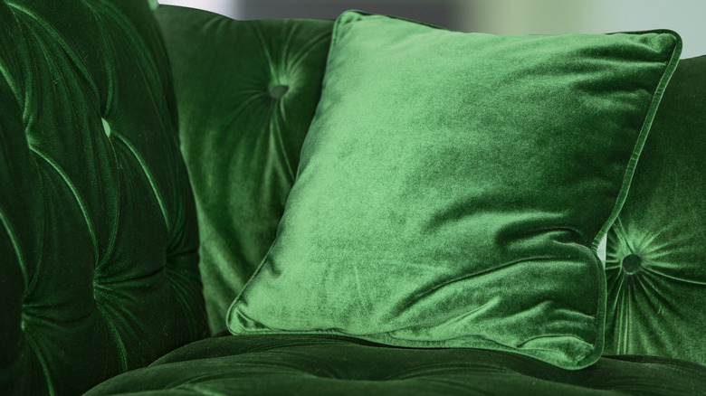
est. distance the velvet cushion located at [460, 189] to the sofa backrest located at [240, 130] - 0.39 m.
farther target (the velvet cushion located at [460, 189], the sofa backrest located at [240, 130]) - The sofa backrest.
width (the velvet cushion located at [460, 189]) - 0.46 m.
